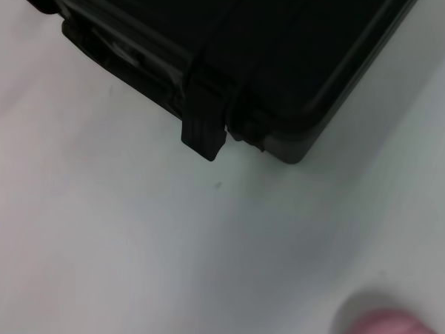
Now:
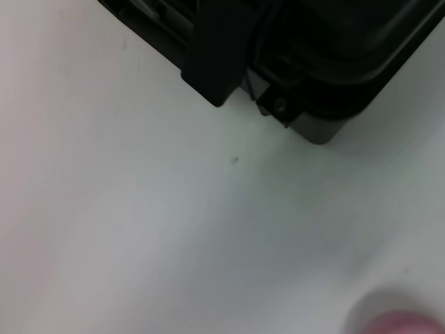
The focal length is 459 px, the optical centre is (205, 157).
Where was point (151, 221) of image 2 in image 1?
[146, 247]
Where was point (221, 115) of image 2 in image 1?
hidden
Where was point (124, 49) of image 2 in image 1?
[111, 94]
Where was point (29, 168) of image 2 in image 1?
[31, 209]
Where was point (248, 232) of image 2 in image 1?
[236, 250]
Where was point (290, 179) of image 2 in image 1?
[270, 197]
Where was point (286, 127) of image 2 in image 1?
[262, 151]
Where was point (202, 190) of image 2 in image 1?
[191, 215]
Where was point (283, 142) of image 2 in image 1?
[260, 164]
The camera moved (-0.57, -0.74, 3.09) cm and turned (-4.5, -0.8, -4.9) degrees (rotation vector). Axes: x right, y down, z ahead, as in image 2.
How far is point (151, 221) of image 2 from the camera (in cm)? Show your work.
Match in image 1: (146, 247)
Lens distortion: small
Without the rotation = (146, 247) rotated by (4.5, 0.8, 4.9) degrees = (147, 205)
Disparity in y = 205 - 221 = -16 px
Pixels from centre = 205 - 157 = 48 px
Depth = (focal length * move down - pixels from centre * move ahead) / disparity = (459 * (-0.74) - 48 * 3.09) / (-16) = (-339.66 - 148.32) / (-16) = -487.98 / (-16) = 30.5 cm
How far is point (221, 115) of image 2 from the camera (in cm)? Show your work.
Match in image 1: hidden, so can't triangulate
Depth by eye ~ 30.6 cm
